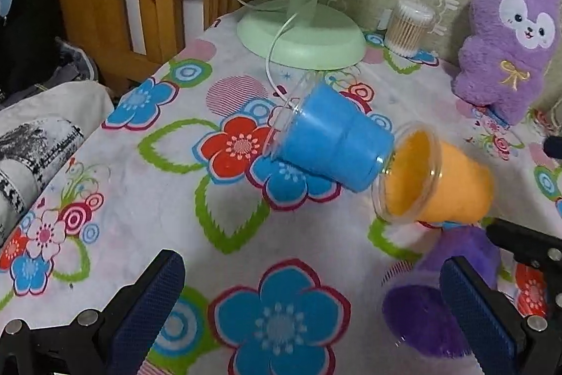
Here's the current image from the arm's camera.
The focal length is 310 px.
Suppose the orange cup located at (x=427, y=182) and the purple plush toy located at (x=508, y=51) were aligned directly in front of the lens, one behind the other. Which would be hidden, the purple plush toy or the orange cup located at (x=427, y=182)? The purple plush toy
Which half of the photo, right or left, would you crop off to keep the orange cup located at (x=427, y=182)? Left
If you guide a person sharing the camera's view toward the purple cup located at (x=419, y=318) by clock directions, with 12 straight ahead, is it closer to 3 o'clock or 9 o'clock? 3 o'clock
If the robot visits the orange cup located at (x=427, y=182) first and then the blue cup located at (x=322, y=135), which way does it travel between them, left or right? Left
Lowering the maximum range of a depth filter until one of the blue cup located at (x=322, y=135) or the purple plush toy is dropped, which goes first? The purple plush toy
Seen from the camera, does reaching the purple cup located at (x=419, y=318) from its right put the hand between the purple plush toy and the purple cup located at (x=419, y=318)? Yes
